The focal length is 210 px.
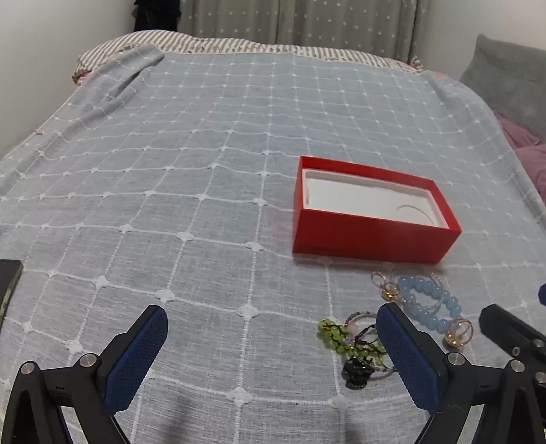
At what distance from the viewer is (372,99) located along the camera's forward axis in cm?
65.1

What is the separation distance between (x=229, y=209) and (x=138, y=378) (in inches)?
9.00

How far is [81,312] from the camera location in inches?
6.69

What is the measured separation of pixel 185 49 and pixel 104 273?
946 mm

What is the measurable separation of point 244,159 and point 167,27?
8.496 ft

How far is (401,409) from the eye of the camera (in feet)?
0.441

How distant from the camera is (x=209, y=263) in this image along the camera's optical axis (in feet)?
0.746

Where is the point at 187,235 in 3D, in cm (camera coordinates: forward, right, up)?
(24.9, -8.9, -0.7)

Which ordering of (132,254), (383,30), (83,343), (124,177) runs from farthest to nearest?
(383,30) > (124,177) > (132,254) > (83,343)

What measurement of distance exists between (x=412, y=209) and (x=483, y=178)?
39.7cm

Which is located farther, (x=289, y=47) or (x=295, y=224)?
(x=289, y=47)

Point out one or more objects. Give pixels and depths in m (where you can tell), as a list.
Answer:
- blue bracelet (426, 297)
- green bracelet (344, 342)
- open red box (370, 236): 0.225 m

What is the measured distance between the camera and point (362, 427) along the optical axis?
0.127 m

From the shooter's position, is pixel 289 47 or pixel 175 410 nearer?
pixel 175 410

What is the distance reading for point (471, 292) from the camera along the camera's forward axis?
217 millimetres

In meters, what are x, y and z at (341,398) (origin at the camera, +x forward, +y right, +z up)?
(0.146, 0.049, -0.122)

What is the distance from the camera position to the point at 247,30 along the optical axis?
1.800 metres

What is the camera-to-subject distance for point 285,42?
1789 mm
